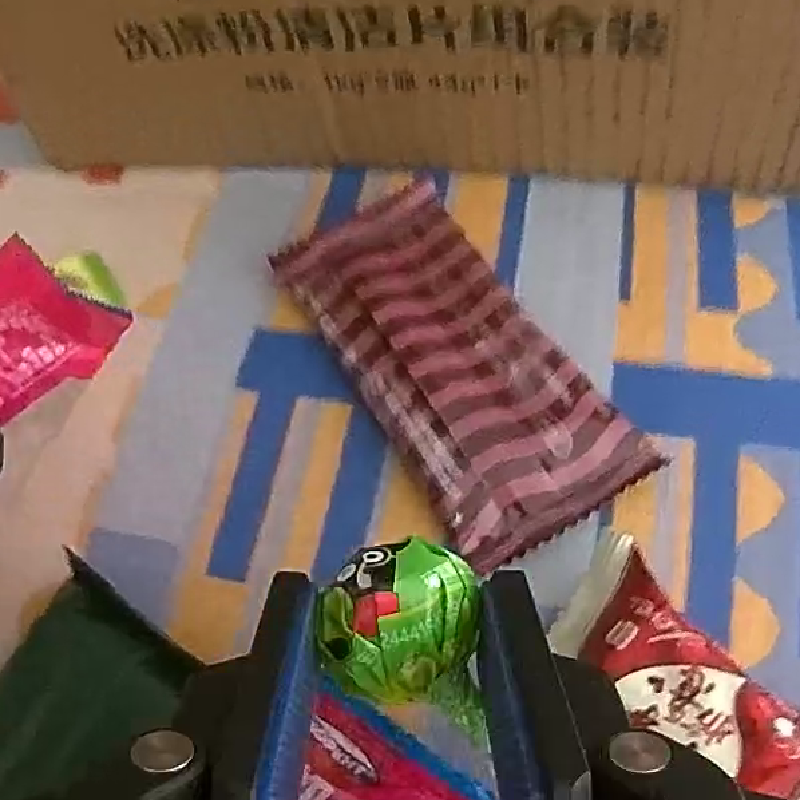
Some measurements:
[request] If your gaze crosses the photo side to side and lands on the maroon striped pack later than the pink packet at (2, 331), which edge is it heading toward, left or right?
[reply] Right.
[request] Dragging the mouse pointer from the pink packet at (2, 331) to the maroon striped pack in this image, which way would it move, left or right?
[reply] Right.
